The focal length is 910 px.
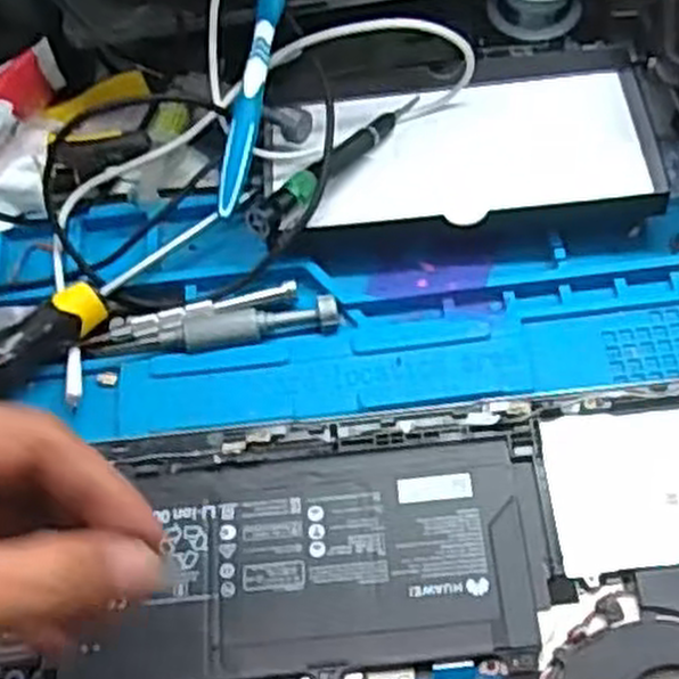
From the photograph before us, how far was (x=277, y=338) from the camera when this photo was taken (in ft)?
1.42

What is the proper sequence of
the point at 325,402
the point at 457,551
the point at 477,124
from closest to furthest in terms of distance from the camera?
1. the point at 457,551
2. the point at 325,402
3. the point at 477,124

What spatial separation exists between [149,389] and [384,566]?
0.469ft

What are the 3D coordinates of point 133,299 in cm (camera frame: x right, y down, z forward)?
(-10.0, -1.9, 45.1)

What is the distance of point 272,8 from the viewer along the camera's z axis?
0.46 m

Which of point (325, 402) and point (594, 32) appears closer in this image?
point (325, 402)

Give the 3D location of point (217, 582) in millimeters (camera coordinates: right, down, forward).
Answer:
(-49, 98, 360)

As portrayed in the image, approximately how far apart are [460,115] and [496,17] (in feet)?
0.27

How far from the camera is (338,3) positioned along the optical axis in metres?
0.47

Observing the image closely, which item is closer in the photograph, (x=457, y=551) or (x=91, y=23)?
(x=457, y=551)

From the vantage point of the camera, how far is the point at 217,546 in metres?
0.37

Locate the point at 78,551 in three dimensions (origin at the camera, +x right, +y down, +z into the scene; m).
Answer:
(-0.077, 0.063, 0.268)

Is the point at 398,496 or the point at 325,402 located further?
the point at 325,402

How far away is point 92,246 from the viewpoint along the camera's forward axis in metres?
0.48

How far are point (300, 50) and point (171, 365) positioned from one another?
16.7cm

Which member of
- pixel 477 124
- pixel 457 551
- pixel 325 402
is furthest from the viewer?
pixel 477 124

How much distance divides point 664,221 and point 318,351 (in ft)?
0.61

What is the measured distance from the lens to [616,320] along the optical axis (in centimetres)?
43.0

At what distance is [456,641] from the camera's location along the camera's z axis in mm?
340

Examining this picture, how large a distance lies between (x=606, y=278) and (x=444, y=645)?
0.648 feet

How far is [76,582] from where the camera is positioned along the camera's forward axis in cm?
26.3

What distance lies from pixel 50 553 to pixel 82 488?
2.4 centimetres

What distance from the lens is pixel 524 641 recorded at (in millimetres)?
339
